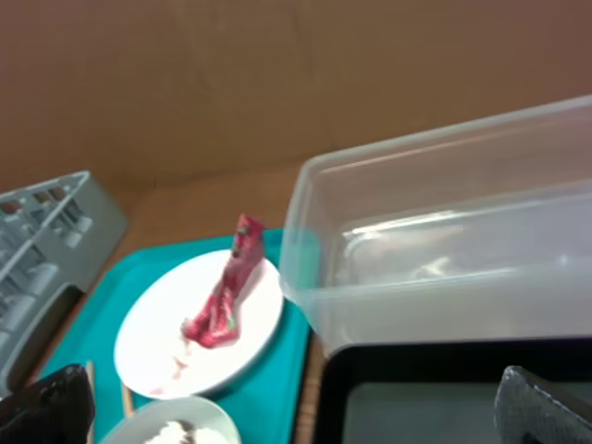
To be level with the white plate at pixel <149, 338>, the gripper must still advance 29.2 centimeters.
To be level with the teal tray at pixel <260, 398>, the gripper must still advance 20.1 centimeters.
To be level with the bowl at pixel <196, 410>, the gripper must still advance 17.3 centimeters.
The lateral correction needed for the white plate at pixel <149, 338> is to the left.
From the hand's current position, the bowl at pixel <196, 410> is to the left.
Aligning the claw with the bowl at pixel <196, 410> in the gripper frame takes 7.7 centimeters left and 19.5 centimeters down.
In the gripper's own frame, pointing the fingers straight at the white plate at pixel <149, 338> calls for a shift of 15.5 centimeters left and 22.0 centimeters down.
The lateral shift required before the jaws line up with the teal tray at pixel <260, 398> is 2.9 centimeters left.
